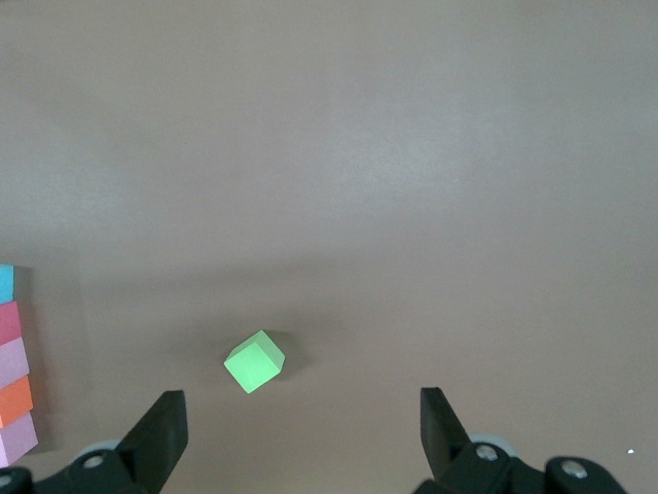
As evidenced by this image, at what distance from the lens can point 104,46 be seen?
591 mm

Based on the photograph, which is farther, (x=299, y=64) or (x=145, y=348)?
(x=145, y=348)

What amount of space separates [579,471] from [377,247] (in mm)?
526

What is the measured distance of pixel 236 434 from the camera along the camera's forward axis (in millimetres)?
656

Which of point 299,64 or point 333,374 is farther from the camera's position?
point 333,374

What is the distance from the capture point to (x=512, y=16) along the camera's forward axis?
575 millimetres

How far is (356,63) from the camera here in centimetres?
58.7

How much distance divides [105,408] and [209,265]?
0.303 metres

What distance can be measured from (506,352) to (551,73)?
429 mm

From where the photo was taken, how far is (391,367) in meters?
0.638

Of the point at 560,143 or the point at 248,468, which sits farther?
the point at 248,468

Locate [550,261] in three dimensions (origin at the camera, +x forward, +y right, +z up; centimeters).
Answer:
(61.4, 34.0, -2.1)

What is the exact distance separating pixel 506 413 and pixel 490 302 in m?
0.188

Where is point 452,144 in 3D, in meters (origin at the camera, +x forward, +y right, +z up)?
(0.597, 0.183, 0.157)

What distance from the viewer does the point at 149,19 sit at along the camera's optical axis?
1.919ft

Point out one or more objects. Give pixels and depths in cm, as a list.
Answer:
- green cube (254, 361): 57.6 cm
- red block (9, 321): 61.8 cm

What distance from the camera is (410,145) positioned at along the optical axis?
59.9 centimetres

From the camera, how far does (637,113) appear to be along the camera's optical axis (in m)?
0.585
